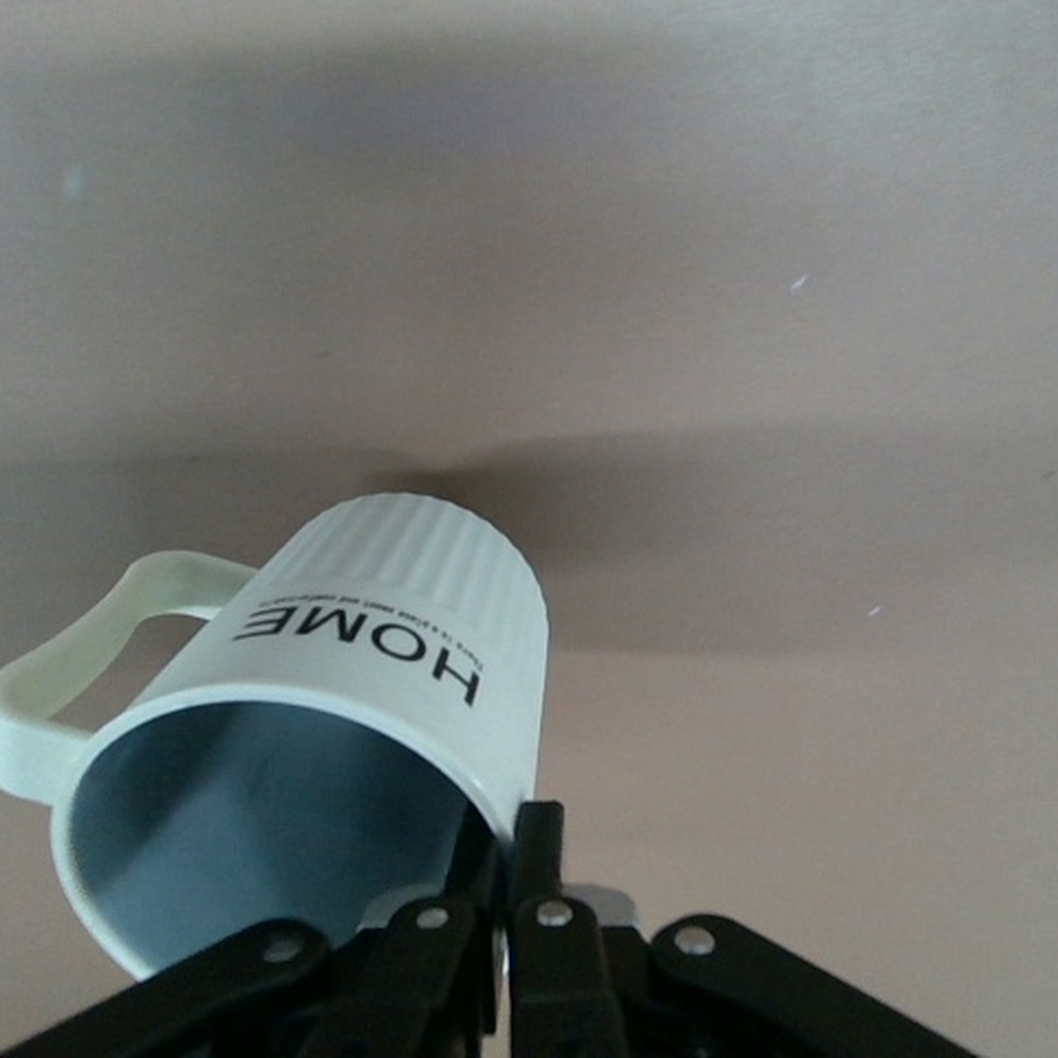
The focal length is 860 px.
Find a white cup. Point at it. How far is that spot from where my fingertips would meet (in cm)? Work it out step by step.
Where the fingertips would meet: pixel (515, 843), depth ≈ 16.4 cm
White cup: pixel (294, 772), depth ≈ 21.3 cm
Forward = object depth − fingertip depth = 21.3 − 16.4 = 4.9 cm
Right of the fingertips ≈ -5.9 cm
Down from the fingertips ≈ 0.0 cm
Distance = √(forward² + right² + down²) = √(4.9² + (-5.9)² + 0.0²) = 7.7 cm
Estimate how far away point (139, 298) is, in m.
0.236
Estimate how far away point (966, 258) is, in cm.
22.2
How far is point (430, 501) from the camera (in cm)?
21.0
